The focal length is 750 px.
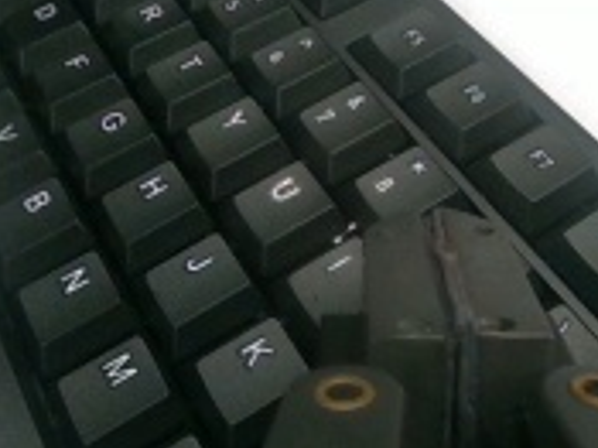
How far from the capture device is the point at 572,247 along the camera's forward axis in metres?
0.12

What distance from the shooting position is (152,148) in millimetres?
140

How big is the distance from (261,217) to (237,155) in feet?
0.05

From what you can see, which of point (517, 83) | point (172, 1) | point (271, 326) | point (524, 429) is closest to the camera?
point (524, 429)

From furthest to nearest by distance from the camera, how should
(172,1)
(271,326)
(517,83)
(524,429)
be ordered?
(172,1) → (517,83) → (271,326) → (524,429)

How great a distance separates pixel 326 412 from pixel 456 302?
0.065 ft

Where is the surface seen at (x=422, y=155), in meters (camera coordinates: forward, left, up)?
(0.129, -0.022, 0.012)

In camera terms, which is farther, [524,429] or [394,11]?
[394,11]

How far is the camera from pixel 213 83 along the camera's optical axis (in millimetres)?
146

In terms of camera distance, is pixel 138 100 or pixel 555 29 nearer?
pixel 138 100

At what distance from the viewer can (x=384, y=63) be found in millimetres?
144

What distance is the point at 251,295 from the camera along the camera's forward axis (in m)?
0.12

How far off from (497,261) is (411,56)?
2.66 inches

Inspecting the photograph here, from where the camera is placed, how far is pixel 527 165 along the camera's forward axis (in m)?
0.12

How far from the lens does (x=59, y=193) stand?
5.37 inches

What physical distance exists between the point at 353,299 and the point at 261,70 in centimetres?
5.7

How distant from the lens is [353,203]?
128mm

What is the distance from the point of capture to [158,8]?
16.0cm

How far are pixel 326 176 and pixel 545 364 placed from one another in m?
0.07

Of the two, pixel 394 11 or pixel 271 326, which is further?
pixel 394 11

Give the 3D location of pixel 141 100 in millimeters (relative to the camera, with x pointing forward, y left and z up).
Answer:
(152, 31, 25)

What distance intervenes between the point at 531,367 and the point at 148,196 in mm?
80

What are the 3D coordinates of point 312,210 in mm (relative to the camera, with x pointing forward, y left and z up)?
(126, -3, 2)
